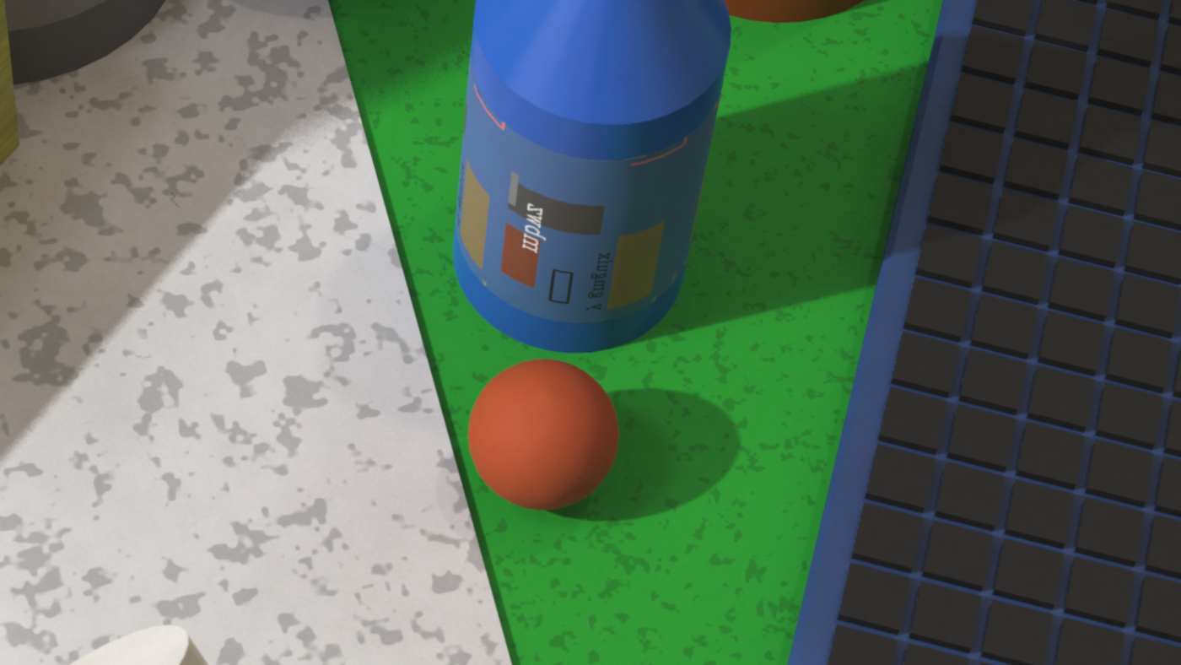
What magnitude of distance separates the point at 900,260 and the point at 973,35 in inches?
3.34

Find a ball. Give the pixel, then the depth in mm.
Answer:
[543,434], 788 mm

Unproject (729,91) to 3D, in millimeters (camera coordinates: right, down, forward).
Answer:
(41, -71, 904)

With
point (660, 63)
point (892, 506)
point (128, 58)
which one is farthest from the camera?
point (128, 58)

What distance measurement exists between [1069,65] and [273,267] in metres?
0.241

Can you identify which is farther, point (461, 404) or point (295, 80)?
point (295, 80)

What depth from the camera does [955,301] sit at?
84.8 centimetres

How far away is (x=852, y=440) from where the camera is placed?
82.3 centimetres

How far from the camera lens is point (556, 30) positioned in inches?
29.77

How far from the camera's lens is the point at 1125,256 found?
86.6 cm

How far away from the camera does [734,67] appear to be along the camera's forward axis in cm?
90.9

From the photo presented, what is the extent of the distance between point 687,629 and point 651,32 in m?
0.159

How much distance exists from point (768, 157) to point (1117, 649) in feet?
0.614

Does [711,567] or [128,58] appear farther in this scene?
[128,58]

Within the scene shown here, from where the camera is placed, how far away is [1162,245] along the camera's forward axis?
865 mm

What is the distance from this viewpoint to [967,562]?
2.628 feet

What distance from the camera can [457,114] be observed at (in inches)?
35.05

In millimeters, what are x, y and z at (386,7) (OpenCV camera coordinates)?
(-61, -97, 910)
